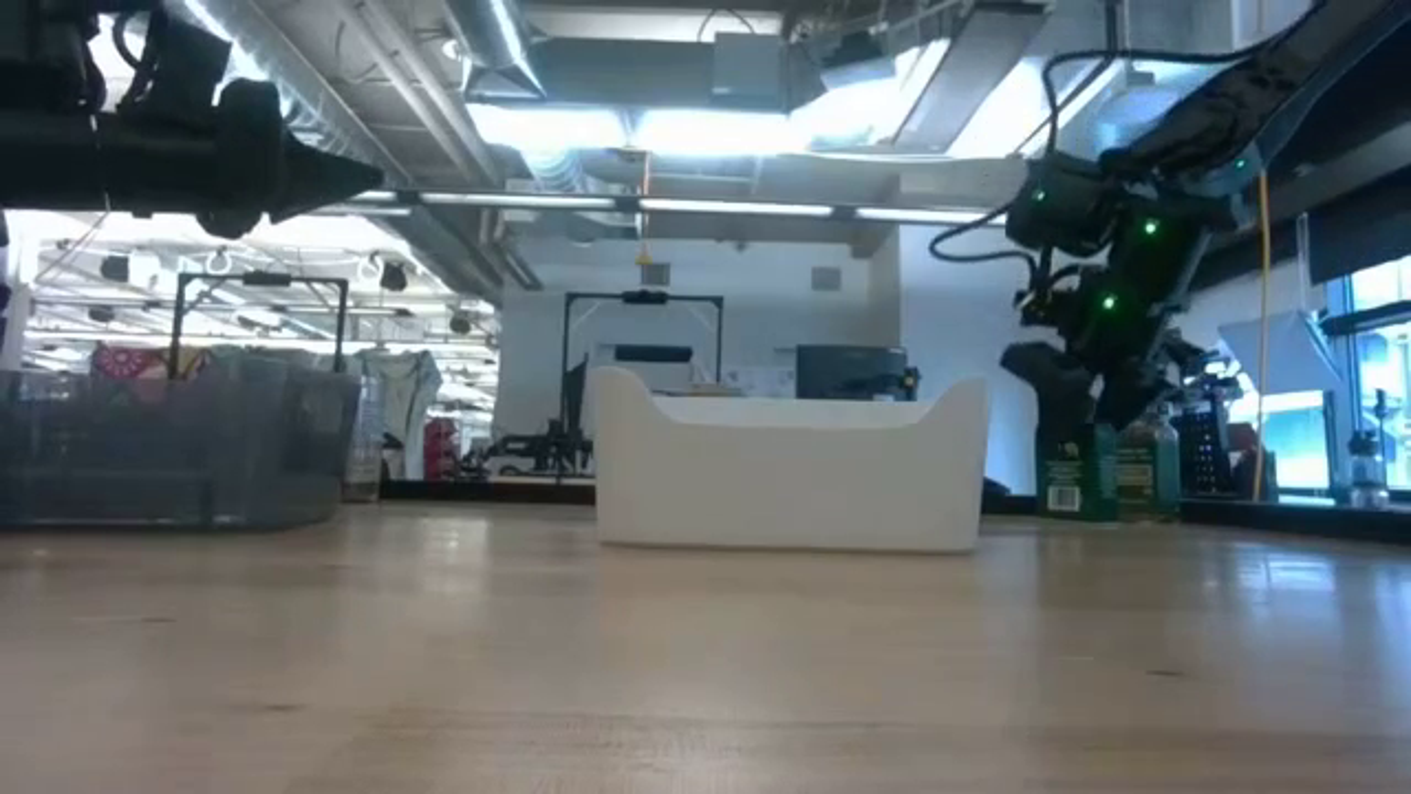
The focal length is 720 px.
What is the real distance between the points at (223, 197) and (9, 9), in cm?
12.9
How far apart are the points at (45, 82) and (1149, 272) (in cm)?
69.6
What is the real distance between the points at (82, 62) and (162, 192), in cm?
8.2
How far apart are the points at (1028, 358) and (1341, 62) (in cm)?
26.0
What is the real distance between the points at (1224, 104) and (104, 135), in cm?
68.2
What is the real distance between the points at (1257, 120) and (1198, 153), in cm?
3.5
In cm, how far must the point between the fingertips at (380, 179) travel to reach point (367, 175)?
1.4
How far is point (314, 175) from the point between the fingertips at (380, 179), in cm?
4.8
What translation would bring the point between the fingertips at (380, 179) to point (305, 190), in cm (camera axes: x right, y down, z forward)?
-2.8, 2.2, -4.7
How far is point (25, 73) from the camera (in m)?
0.40
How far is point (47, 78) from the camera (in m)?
0.40
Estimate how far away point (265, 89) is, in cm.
39.5
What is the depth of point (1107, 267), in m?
0.53
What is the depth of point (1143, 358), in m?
0.53
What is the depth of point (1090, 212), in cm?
52.8
